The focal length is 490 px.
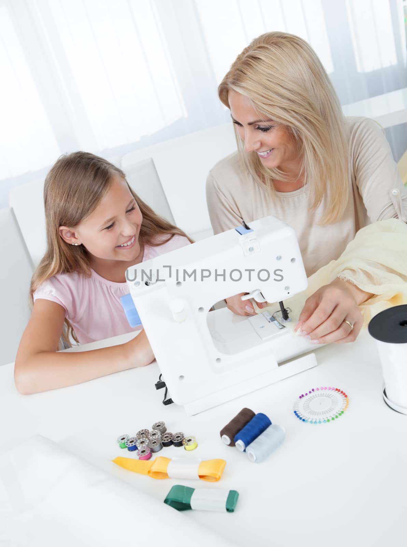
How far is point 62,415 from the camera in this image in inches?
43.9

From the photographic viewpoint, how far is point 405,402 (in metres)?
0.81

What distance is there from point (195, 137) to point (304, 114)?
1630mm

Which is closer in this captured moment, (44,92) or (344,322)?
(344,322)

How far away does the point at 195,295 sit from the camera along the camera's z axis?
94 cm

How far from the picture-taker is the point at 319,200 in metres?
1.53

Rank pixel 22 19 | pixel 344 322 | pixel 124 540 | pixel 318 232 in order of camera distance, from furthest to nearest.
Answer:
pixel 22 19
pixel 318 232
pixel 344 322
pixel 124 540

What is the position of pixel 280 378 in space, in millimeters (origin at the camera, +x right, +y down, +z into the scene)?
(159, 218, 1018)

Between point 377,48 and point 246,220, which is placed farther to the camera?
point 377,48

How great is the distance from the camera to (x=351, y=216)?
1590mm

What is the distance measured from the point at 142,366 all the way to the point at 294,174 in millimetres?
803

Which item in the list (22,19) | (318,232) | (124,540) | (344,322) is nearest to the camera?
(124,540)

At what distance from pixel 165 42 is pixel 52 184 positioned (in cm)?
235

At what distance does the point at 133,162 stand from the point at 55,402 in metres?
1.95

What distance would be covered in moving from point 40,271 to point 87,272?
0.15 m

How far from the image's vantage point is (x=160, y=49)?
3.45 meters

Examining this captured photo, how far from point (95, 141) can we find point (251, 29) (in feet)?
4.49

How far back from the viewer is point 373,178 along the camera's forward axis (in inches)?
57.6

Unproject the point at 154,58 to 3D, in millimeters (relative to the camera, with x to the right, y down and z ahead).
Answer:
(-345, -1515, 3455)

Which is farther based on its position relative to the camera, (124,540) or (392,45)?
(392,45)

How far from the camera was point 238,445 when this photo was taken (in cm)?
85

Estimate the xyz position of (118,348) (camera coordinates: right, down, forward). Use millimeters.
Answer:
(-213, 188, 1229)

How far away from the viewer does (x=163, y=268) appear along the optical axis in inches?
36.6
